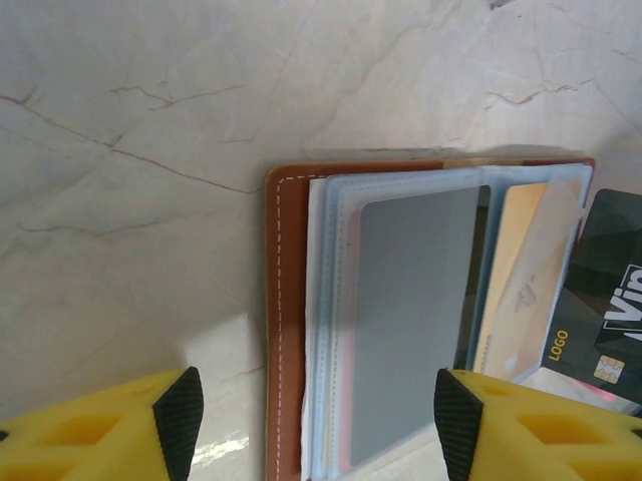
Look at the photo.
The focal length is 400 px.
Judging from the image, how far is the grey credit card at [416, 302] from the dark credit card at [607, 302]?
104 mm
Judging from the image, how far is pixel [259, 165] from pixel [553, 214]?
119 mm
Judging from the image, how far is pixel [392, 114] from pixel [186, 172]?
59 mm
Judging from the image, how far is pixel [450, 302] from pixel [517, 393]?
53 mm
Guess how far the grey credit card at [416, 302] is from the lens.
117 mm
